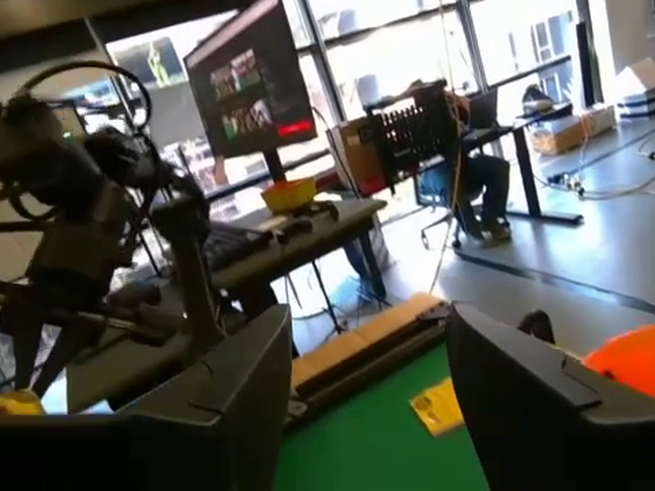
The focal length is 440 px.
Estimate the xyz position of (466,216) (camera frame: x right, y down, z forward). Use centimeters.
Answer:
(100.4, -21.3, 319.8)

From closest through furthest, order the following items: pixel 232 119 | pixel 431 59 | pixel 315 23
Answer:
pixel 232 119 → pixel 315 23 → pixel 431 59

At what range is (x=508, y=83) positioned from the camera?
442.7 centimetres

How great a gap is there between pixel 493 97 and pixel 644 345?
10.277ft

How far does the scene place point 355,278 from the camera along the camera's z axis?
3.27 metres

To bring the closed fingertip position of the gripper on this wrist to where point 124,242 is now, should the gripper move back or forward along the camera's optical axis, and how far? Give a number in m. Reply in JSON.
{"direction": "forward", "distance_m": 0.280}

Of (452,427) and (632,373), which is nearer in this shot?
(632,373)

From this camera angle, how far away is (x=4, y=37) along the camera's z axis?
2.89 m

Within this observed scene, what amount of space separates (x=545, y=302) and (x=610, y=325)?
14.69 inches

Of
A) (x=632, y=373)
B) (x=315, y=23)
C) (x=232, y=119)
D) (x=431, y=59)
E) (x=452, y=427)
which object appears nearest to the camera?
(x=632, y=373)

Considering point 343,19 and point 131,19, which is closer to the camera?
point 131,19

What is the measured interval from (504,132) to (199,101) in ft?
6.67

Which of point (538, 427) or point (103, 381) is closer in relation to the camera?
point (538, 427)

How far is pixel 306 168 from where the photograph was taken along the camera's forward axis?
138.20 inches

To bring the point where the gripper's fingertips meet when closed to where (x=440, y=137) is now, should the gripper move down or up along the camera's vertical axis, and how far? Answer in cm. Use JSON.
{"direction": "up", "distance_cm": 63.3}

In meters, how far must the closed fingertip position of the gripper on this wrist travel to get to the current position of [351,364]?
0.62

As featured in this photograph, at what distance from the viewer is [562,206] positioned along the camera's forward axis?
10.938 feet

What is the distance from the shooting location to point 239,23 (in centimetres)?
107.0

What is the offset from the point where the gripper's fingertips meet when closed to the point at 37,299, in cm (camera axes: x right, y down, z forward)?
(-23.3, 2.2, 22.7)

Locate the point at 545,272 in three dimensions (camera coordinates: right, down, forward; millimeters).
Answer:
(1269, 155, 2560)

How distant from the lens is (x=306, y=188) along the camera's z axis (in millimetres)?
1344

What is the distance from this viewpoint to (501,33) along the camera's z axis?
4.29 metres

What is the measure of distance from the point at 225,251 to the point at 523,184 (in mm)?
2934

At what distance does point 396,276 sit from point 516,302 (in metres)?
1.02

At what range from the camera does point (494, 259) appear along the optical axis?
9.655 feet

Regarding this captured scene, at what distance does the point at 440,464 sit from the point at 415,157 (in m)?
2.16

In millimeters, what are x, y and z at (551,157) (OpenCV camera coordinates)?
(2362, -927, 4611)
